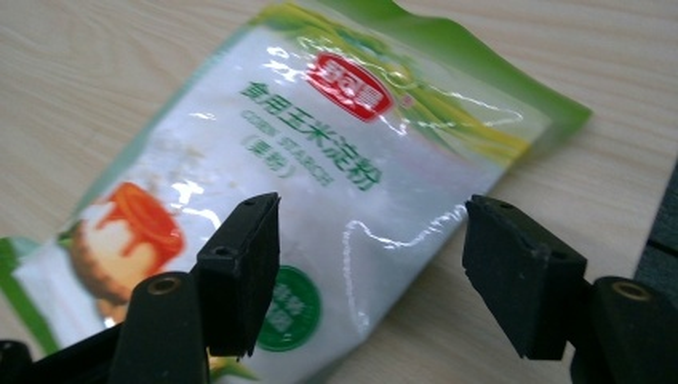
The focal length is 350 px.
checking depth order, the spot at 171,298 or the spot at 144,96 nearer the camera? The spot at 171,298.
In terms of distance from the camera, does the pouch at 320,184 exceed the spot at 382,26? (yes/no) No.
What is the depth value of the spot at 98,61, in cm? 21.5 cm.
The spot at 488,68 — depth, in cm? 15.1 cm.
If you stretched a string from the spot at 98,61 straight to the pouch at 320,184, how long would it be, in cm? 18.6 cm.
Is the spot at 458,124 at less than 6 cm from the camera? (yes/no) No.
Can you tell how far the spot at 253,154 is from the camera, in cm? 12.8 cm.
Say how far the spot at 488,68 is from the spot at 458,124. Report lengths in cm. 3.6 cm.
